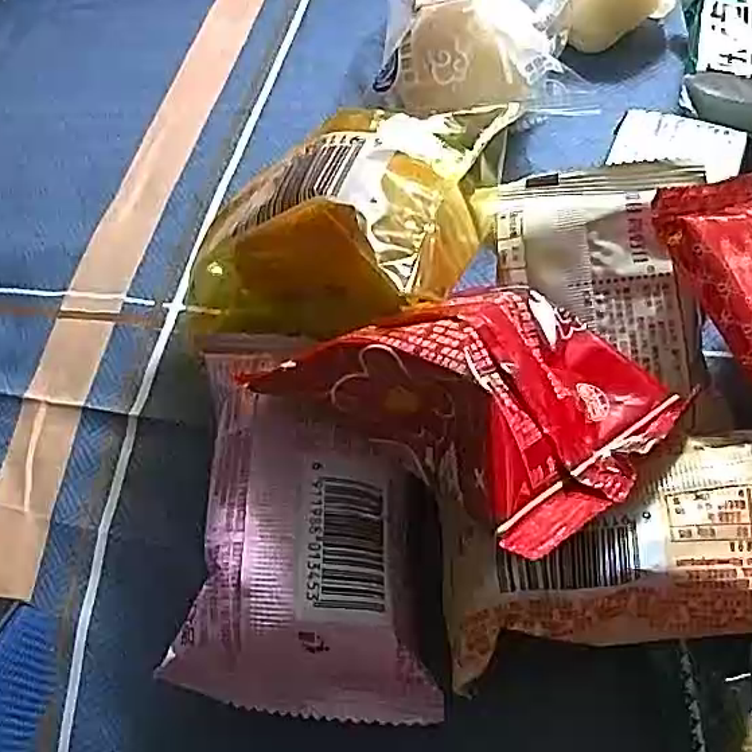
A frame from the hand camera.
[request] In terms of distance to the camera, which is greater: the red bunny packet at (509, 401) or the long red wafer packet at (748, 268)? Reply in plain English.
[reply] Of the red bunny packet at (509, 401) and the long red wafer packet at (748, 268), the one sitting further away is the long red wafer packet.
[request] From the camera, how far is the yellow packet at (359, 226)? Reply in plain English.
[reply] The yellow packet at (359, 226) sits 184 millimeters from the camera.
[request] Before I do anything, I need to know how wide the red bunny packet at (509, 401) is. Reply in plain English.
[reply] The real-world width of the red bunny packet at (509, 401) is close to 65 millimeters.
